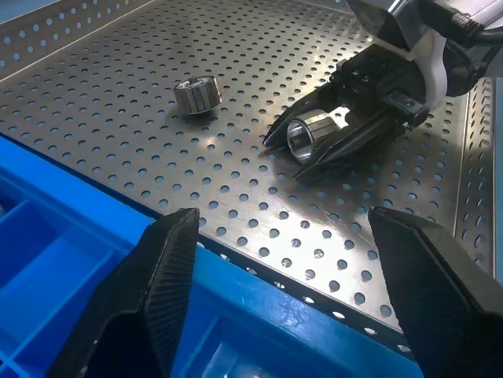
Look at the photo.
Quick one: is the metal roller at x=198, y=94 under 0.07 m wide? Yes.
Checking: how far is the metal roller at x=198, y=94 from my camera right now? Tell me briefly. Around 0.252 m.
